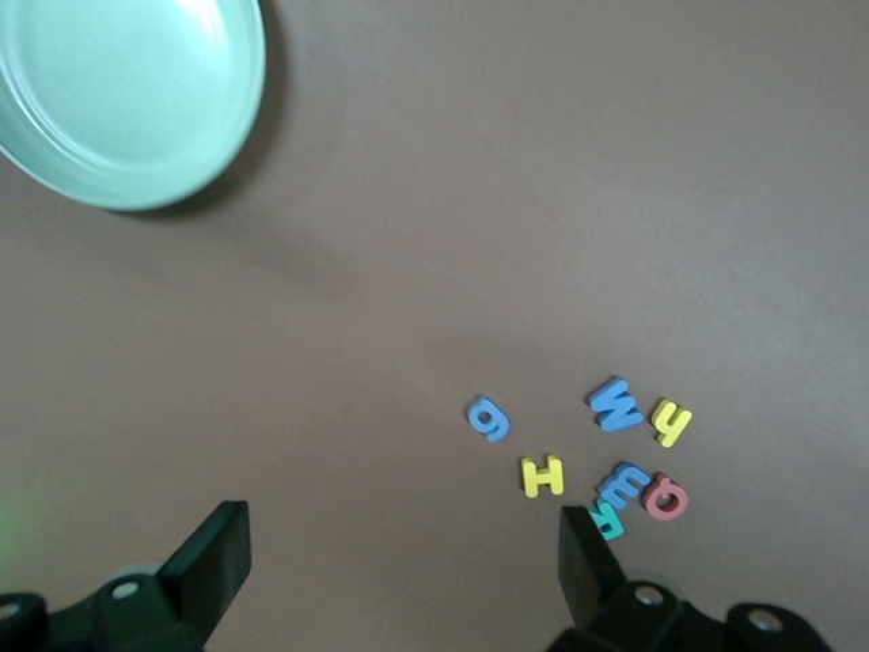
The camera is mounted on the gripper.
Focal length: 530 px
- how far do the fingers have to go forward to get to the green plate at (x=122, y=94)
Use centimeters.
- 19.6 cm
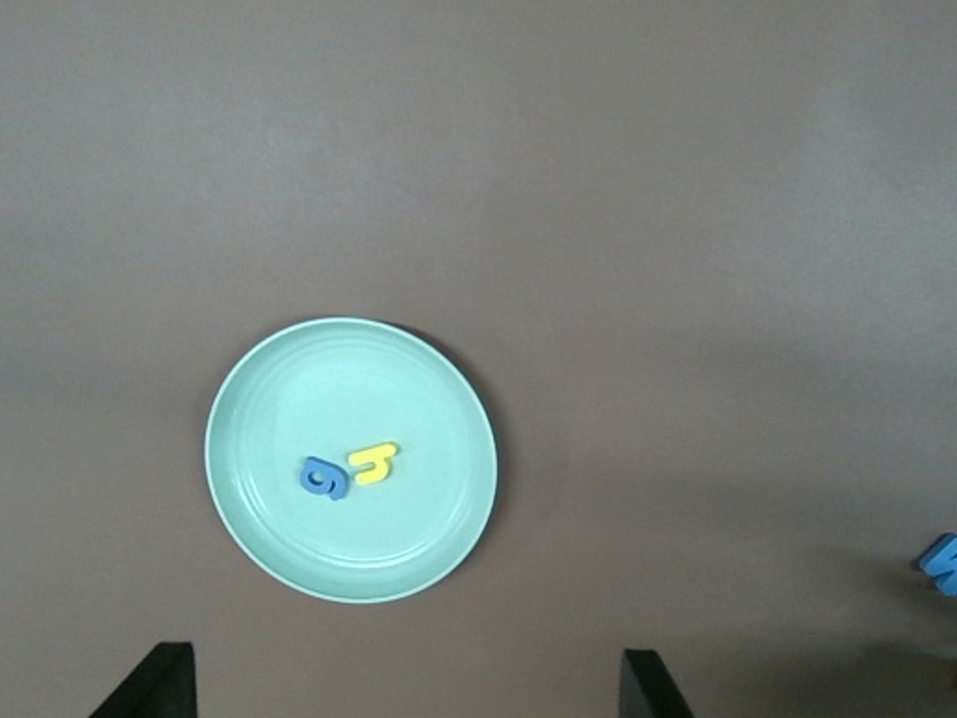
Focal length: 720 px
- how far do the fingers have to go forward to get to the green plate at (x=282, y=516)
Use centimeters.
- 34.9 cm
